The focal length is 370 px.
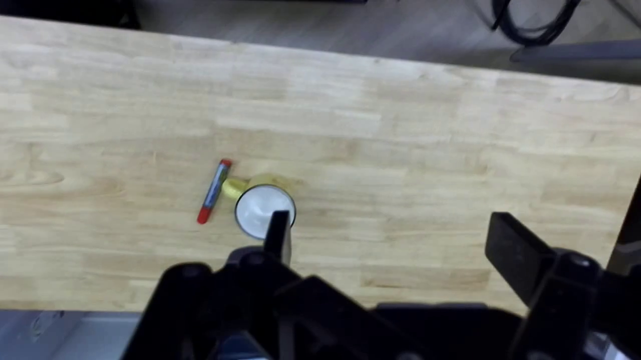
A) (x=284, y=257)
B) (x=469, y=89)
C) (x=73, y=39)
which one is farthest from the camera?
(x=469, y=89)

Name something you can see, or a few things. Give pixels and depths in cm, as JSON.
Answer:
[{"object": "upright yellow mug", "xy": [261, 208], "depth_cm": 58.5}, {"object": "tabletop", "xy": [400, 150], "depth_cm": 66.1}, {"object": "palm", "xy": [431, 330], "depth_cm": 8.8}]

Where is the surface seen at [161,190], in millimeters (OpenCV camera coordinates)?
(-281, 15, 641)

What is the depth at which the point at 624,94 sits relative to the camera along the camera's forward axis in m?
0.673

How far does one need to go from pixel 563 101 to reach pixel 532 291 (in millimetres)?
673

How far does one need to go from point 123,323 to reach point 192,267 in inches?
62.18

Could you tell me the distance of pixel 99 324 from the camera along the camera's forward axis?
1382 millimetres

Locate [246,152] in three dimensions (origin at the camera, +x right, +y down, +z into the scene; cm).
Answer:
(-13.1, -5.1, 63.6)

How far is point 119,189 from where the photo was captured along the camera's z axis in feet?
2.079

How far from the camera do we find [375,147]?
656 mm

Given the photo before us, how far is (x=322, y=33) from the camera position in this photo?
1.338 meters

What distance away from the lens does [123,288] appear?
2.276ft

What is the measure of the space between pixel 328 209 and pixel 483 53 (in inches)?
43.18

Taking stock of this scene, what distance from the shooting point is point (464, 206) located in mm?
709

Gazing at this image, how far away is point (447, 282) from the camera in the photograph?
0.762m

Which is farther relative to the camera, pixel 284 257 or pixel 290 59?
pixel 290 59

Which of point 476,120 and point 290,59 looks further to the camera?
point 476,120

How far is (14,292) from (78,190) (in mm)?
246
